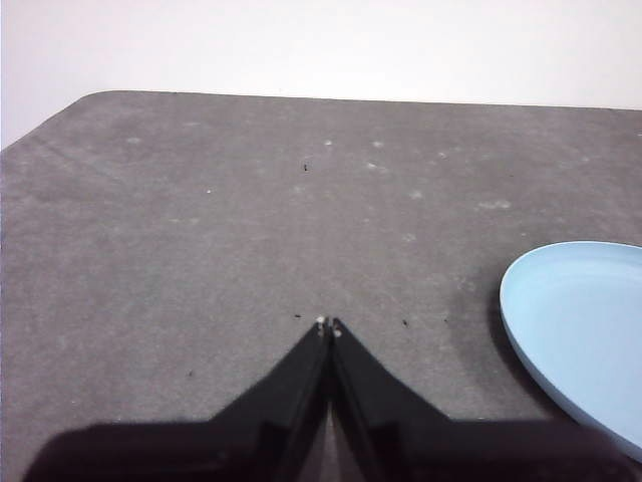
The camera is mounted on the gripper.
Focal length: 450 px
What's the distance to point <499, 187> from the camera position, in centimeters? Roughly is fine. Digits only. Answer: 50
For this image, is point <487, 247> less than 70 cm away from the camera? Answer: yes
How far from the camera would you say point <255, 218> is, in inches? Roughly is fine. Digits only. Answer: 16
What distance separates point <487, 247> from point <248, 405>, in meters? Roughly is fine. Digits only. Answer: 0.35
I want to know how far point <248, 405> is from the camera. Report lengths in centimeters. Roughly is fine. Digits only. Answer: 8
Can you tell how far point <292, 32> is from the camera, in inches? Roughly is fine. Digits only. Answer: 28
